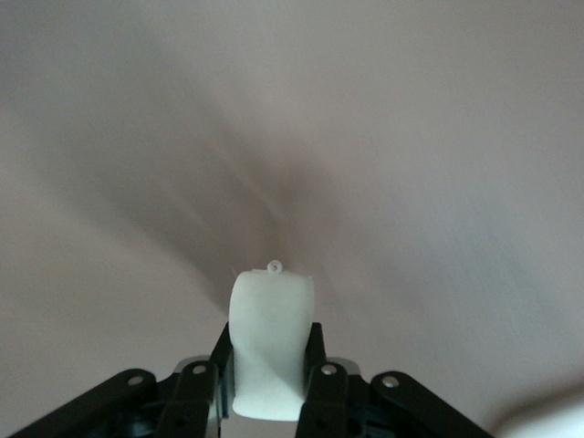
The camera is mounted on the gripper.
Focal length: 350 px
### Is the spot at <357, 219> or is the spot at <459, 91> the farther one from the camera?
the spot at <357, 219>

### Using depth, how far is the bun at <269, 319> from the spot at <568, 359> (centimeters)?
18.4 cm

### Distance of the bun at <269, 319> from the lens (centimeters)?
13.6 cm

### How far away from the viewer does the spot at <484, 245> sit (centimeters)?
17.8 cm

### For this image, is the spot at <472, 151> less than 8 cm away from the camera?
nope

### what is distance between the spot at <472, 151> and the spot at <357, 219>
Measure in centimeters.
6.1 cm

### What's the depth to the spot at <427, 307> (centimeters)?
19.4 cm

